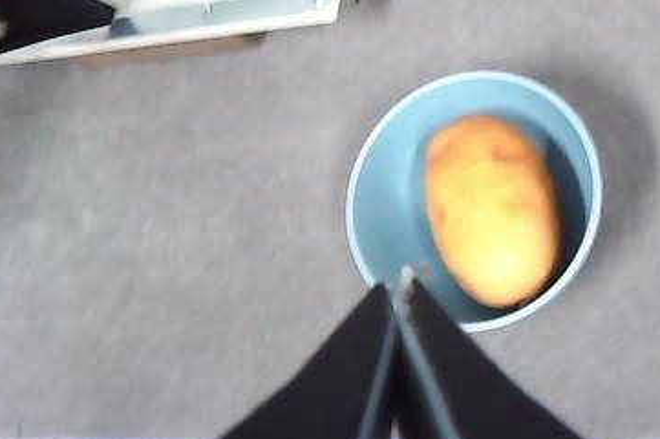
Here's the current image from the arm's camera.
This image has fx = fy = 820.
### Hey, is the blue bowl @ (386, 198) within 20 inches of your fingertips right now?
Yep

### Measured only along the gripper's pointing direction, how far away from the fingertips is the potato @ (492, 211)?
20.5 centimetres.

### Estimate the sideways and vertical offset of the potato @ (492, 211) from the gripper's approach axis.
Aligning the claw with the potato @ (492, 211) in the tool frame takes 3.9 centimetres to the right and 8.4 centimetres down.

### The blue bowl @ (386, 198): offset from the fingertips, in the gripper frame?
Go 0.8 centimetres to the left, 10.2 centimetres down and 25.7 centimetres forward.

